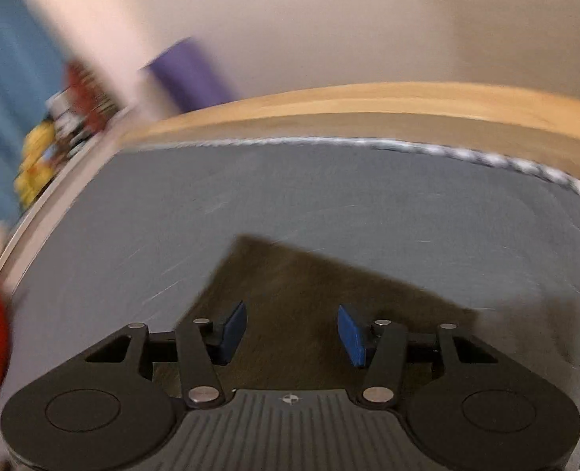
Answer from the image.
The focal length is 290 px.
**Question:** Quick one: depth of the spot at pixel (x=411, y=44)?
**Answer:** 0.503 meters

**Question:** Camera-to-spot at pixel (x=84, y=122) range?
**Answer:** 0.886 meters

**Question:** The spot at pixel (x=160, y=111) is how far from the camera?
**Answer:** 1.050 meters

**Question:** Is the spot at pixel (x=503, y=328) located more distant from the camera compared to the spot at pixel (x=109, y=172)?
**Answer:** no

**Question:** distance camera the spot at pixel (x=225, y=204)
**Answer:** 0.293 meters

